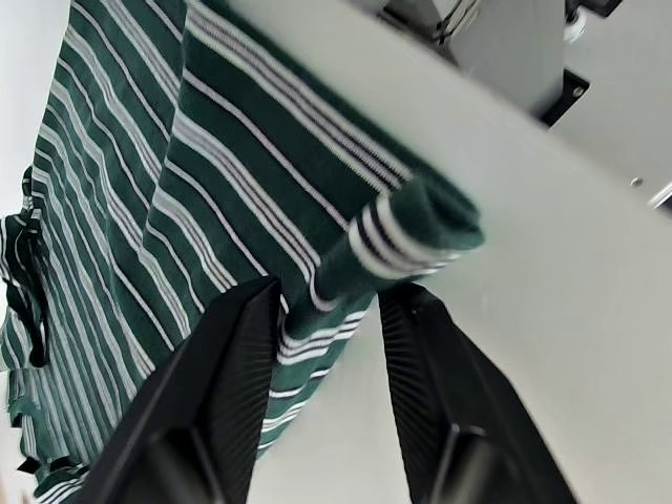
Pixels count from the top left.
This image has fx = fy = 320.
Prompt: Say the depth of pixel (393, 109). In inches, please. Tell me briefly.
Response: The range from the camera to pixel (393, 109) is 4 inches.

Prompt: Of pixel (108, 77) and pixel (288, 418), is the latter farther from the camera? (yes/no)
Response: no

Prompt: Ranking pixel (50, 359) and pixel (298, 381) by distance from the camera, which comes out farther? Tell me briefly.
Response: Of pixel (50, 359) and pixel (298, 381), the more remote from the camera is pixel (50, 359).

